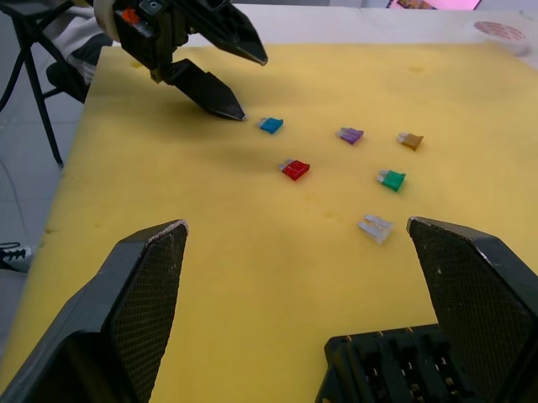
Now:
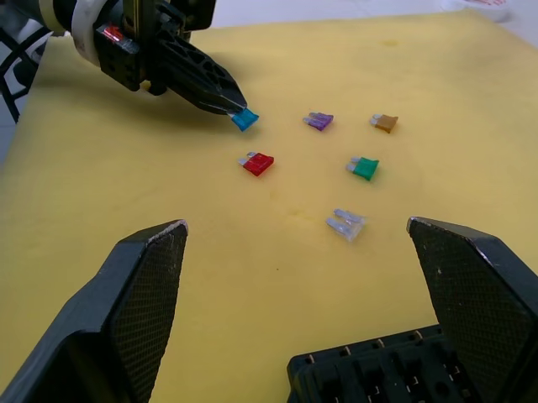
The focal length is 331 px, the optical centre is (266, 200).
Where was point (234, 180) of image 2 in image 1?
[275, 183]
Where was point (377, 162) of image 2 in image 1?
[403, 175]
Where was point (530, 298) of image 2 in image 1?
on the gripper
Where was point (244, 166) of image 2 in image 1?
[282, 171]
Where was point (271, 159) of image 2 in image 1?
[308, 166]
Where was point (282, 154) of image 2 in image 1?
[317, 162]
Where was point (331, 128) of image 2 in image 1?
[362, 142]
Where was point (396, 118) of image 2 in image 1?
[421, 138]
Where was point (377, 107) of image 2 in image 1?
[403, 127]
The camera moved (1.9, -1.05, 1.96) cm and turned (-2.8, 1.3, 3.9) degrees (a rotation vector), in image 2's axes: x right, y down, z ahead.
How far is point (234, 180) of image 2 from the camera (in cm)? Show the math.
In image 1: (275, 183)
Lens distortion: small
With the camera's turn undone = (275, 183) rotated by (2.8, -1.3, -3.9) degrees = (266, 166)
Parallax in x = 266 - 234 = 32 px
Pixels from centre = 266 - 266 = 0 px
Depth = (focal length × move right - pixels from centre × move ahead) / parallax = (331 × 1.9 - 0 × 1.96) / 32 = (628.9 - 0) / 32 = 628.9 / 32 = 19.7 cm
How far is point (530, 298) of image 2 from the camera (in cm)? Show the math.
In image 1: it moves with the camera, so can't triangulate
Estimated depth ≈ 6.0 cm
